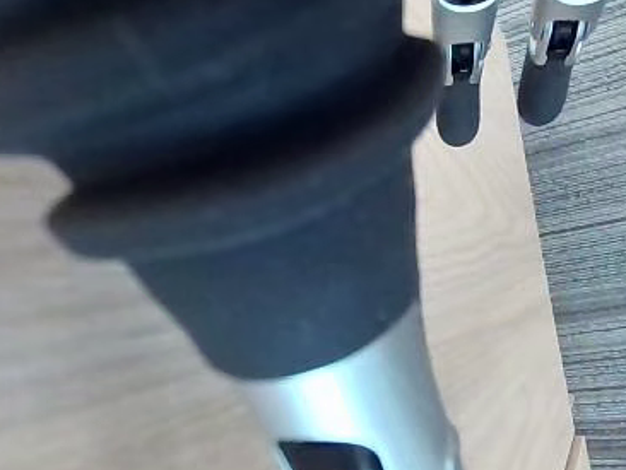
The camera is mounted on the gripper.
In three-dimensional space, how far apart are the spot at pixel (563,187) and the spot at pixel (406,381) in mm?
559
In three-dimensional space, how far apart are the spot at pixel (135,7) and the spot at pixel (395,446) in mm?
54
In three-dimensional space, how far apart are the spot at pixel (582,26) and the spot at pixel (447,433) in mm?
120
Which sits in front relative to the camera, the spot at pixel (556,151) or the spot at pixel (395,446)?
spot at pixel (395,446)
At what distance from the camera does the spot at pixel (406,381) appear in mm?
62
